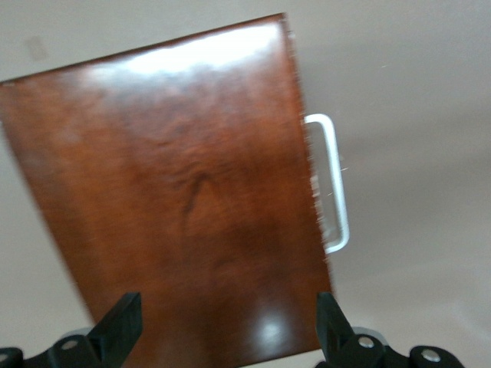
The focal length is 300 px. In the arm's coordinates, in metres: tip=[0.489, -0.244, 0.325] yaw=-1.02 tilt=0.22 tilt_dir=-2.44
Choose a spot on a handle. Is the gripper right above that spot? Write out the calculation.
Handle: pixel (323, 119)
Spot straight below the gripper: (232, 212)
Error right in the picture ≈ 0.143 m
Error up in the picture ≈ 0.067 m
Picture right, in the arm's axes = (cos(yaw), sin(yaw)) = (cos(-1.02), sin(-1.02)) = (0.523, -0.852)
Picture up, in the arm's axes = (-sin(yaw), cos(yaw)) = (0.852, 0.523)
Move = error right · picture right + error up · picture up = 0.143 · (0.523, -0.852) + 0.067 · (0.852, 0.523) = (0.132, -0.087) m
New position = tip + move = (0.489, -0.244) + (0.132, -0.087) = (0.621, -0.331) m
Length of the move = √(0.132² + (-0.087)²) = 0.158 m
Lined up (within 0.02 m)? 0.158 ≥ 0.02, so no
